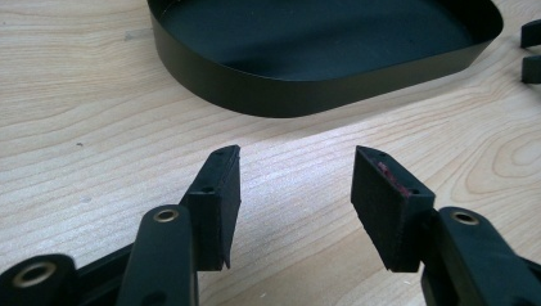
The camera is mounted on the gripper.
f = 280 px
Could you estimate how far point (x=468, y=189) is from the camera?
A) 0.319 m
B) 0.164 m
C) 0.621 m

B)

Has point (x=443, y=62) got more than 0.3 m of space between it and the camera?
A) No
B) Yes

A)

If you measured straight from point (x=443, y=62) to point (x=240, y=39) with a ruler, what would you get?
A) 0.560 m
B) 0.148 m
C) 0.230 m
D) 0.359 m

B)

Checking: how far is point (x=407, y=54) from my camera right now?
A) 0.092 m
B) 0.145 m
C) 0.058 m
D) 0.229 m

D)

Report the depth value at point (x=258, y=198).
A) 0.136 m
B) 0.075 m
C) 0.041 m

A)

